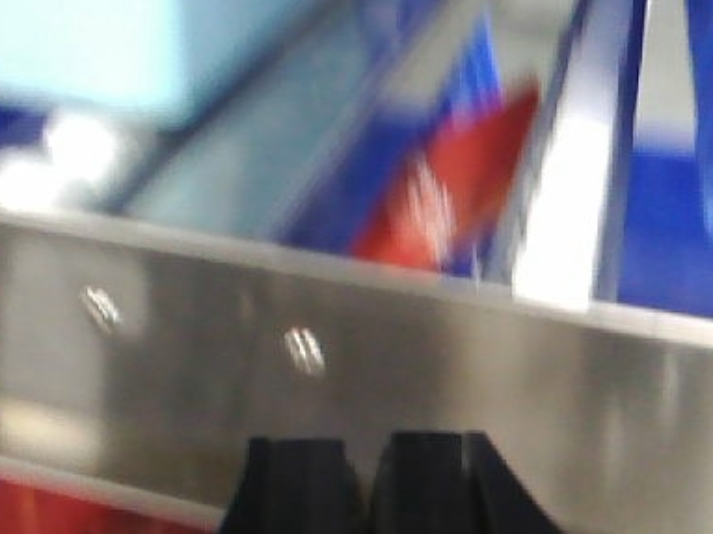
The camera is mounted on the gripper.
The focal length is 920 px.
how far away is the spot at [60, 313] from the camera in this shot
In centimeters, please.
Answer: Approx. 25.2cm
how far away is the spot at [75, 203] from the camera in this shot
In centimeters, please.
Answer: Approx. 30.3cm
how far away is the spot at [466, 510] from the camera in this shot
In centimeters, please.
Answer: Approx. 9.7cm
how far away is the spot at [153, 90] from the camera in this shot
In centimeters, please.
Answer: Approx. 32.3cm
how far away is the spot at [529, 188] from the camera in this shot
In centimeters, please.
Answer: Approx. 31.1cm
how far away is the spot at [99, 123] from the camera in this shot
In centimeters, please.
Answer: Approx. 33.2cm
